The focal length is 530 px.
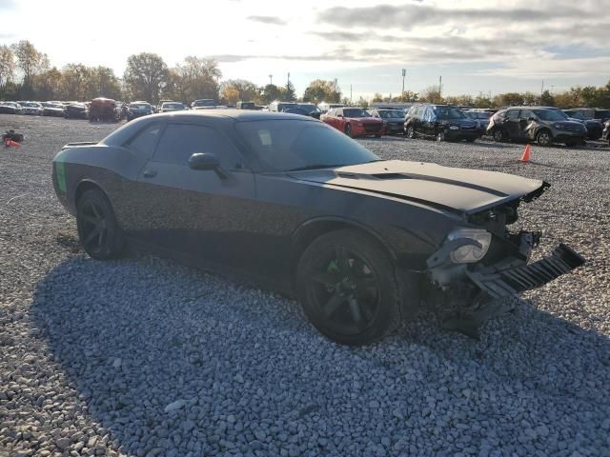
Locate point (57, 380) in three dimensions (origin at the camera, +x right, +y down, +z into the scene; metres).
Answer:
(-1.45, 0.89, 3.08)

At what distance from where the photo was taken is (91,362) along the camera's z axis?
10.8ft

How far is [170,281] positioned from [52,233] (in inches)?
94.7

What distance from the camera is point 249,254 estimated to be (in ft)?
13.0

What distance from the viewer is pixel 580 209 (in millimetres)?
7918

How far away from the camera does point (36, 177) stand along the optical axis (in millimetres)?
10656

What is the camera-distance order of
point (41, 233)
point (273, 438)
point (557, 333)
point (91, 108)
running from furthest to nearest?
point (91, 108)
point (41, 233)
point (557, 333)
point (273, 438)

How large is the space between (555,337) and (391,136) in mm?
24362

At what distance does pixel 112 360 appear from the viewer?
10.9 ft

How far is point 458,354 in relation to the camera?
3400mm

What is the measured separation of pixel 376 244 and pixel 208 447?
4.96 feet

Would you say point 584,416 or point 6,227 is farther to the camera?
point 6,227

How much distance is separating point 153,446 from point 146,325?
1.40m

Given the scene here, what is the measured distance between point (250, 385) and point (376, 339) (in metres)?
0.84

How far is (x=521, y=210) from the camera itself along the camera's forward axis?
25.0 ft

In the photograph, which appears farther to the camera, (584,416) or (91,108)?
(91,108)

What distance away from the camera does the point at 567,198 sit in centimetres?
891

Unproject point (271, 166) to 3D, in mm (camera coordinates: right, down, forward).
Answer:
(-254, -469, 3959)

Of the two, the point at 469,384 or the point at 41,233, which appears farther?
the point at 41,233

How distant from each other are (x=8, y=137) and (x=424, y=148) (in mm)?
14434

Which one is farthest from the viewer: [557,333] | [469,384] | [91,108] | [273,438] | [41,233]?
[91,108]

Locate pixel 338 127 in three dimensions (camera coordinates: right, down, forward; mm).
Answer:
(1590, -4769, 24766)

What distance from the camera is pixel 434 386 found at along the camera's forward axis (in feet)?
9.96
